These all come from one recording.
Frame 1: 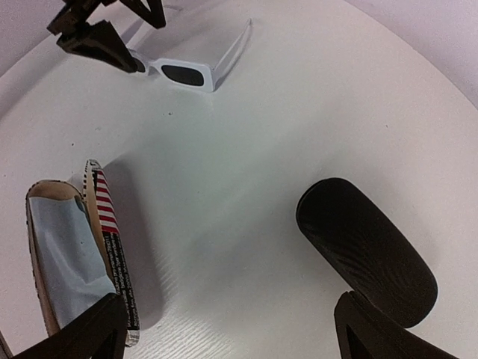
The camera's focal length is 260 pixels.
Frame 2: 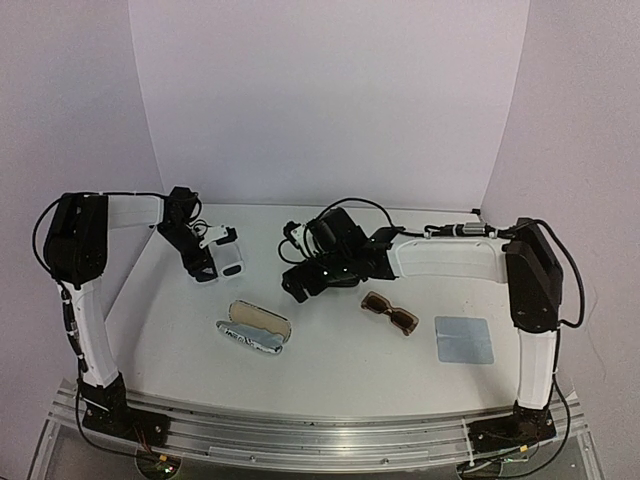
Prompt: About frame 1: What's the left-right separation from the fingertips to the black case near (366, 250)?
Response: Roughly 10.6 centimetres to the right.

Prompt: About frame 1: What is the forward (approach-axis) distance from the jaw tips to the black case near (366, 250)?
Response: 7.5 centimetres ahead.

